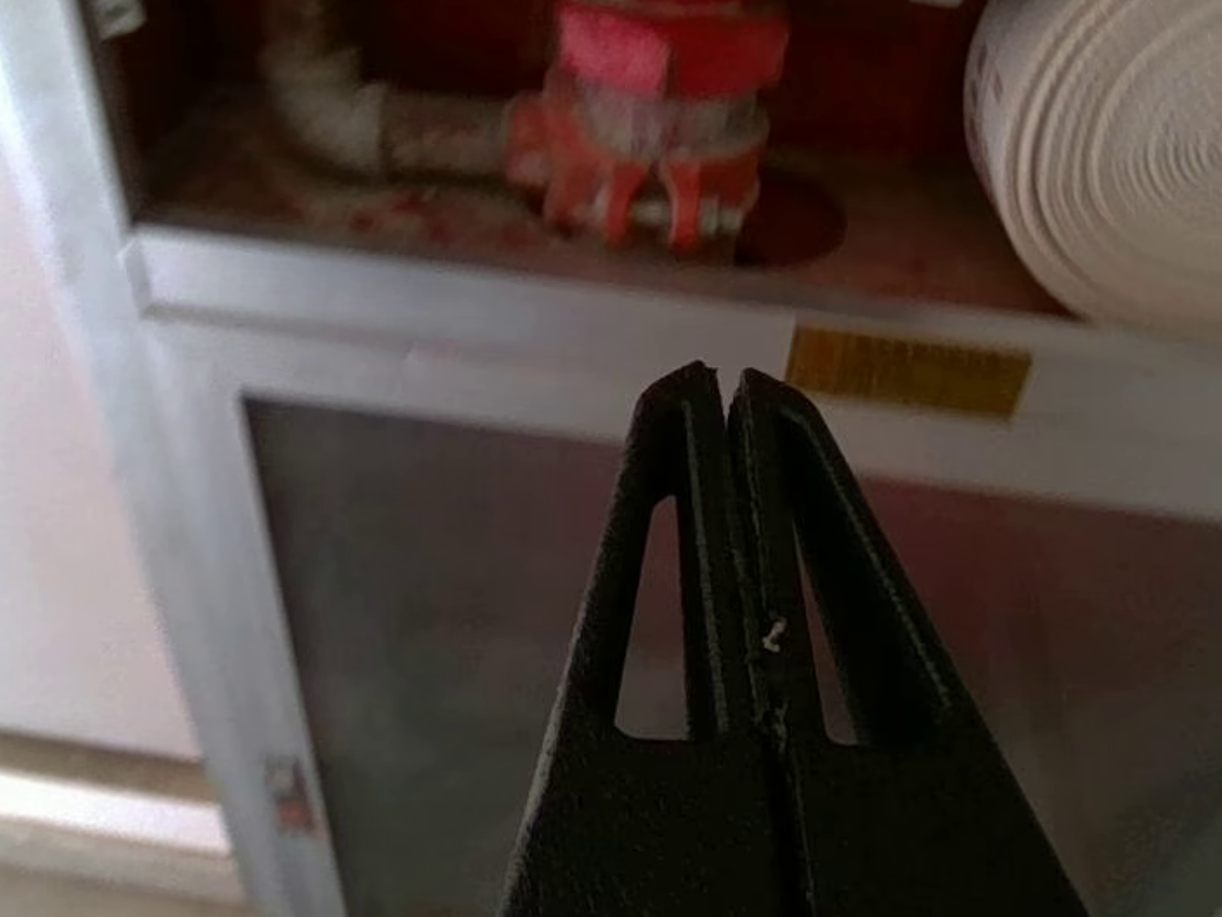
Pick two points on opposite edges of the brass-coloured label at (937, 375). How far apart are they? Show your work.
Real size ≈ 9.5 cm
Edges: (786, 356), (1029, 387)
Size in pixels = √((1029 − 786)² + (387 − 356)²) = 245 px
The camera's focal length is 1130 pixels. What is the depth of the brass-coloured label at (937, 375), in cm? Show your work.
Depth = focal length × real size ÷ size in pixels = 1130 × 9.5 ÷ 245 = 43.8 cm
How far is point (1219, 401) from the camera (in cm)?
43.0
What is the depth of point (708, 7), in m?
0.418
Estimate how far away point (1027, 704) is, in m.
0.568
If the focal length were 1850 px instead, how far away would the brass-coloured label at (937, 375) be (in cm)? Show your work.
Depth = focal length × real size ÷ size in pixels = 1850 × 9.5 ÷ 245 = 71.7 cm
